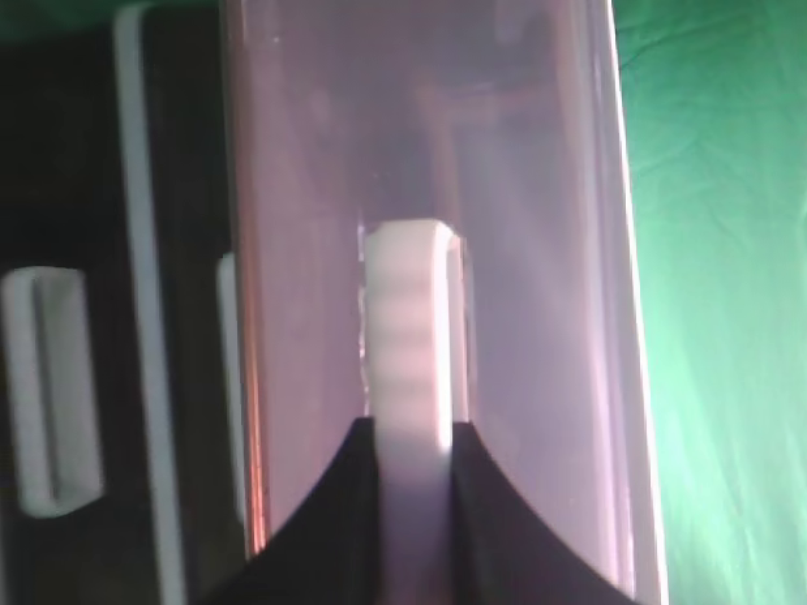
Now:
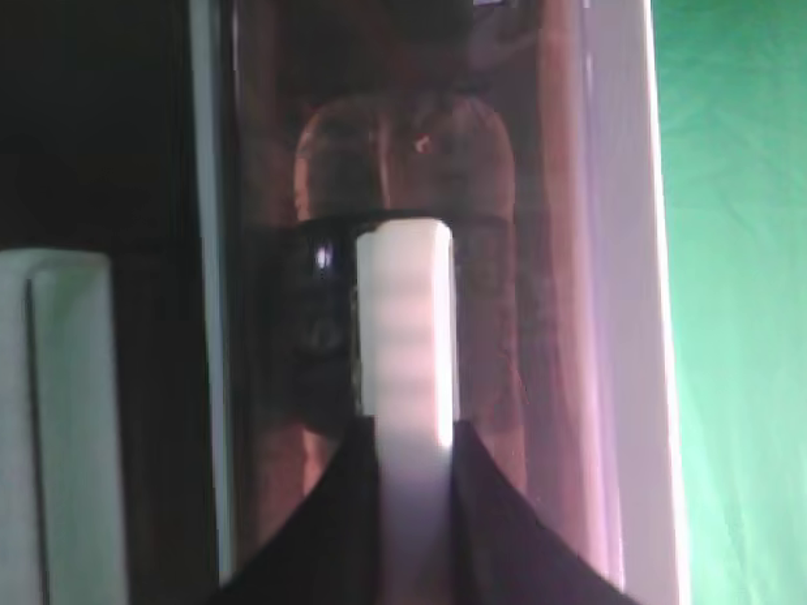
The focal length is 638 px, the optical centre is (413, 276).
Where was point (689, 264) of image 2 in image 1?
[684, 267]
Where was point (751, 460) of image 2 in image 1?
[743, 429]
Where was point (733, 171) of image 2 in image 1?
[718, 191]
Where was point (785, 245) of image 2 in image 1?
[764, 251]
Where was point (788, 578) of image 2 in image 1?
[778, 528]
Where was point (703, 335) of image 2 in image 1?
[698, 326]
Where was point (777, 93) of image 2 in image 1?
[753, 127]
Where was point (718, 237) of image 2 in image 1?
[708, 246]
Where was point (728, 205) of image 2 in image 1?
[715, 219]
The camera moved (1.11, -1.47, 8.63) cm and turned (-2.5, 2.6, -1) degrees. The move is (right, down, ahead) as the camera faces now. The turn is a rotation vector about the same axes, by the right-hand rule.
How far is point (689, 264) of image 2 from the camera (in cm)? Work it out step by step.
In image 1: (684, 267)
Lens distortion: small
With the camera's turn undone = (684, 267) rotated by (2.5, -2.6, 1) degrees = (651, 244)
Shift in x = 651 - 689 = -38 px
Pixels from centre = 651 - 413 = 238 px
Depth = (focal length · move right - pixels from centre · move ahead) / shift = (638 · 1.11 - 238 · 8.63) / (-38) = (708.18 - 2053.94) / (-38) = -1345.76 / (-38) = 35.4 cm
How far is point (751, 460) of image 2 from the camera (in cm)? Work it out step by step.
In image 1: (743, 429)
Lens distortion: small
With the camera's turn undone = (743, 429) rotated by (2.5, -2.6, 1) degrees = (702, 402)
Shift in y = 402 - 460 = -58 px
Pixels from centre = 402 - 276 = 126 px
Depth = (focal length · move down - pixels from centre · move ahead) / shift = (638 · (-1.47) - 126 · 8.63) / (-58) = (-937.86 - 1087.38) / (-58) = -2025.24 / (-58) = 34.9 cm
